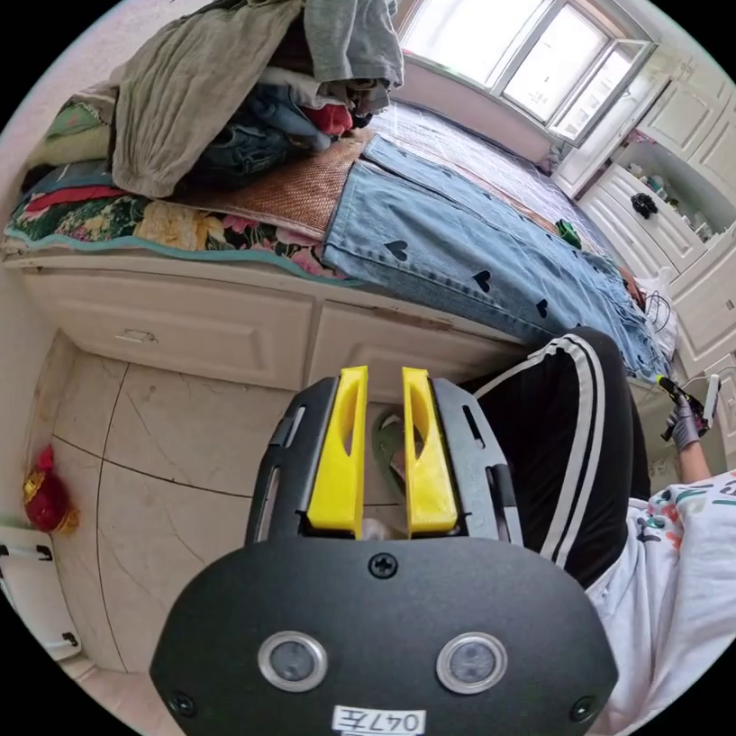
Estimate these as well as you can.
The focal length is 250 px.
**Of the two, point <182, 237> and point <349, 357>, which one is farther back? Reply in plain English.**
Checking point <182, 237> against point <349, 357>, the farther from the camera turns out to be point <349, 357>.

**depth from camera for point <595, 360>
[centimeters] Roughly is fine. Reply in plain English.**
Point <595, 360> lies at roughly 52 centimetres from the camera.

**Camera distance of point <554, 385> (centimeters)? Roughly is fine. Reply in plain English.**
The camera is separated from point <554, 385> by 61 centimetres.

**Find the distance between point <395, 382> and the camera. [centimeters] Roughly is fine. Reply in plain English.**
Point <395, 382> is at a depth of 111 centimetres.

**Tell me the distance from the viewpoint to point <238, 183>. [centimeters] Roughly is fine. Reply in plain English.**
The camera sees point <238, 183> at a depth of 56 centimetres.

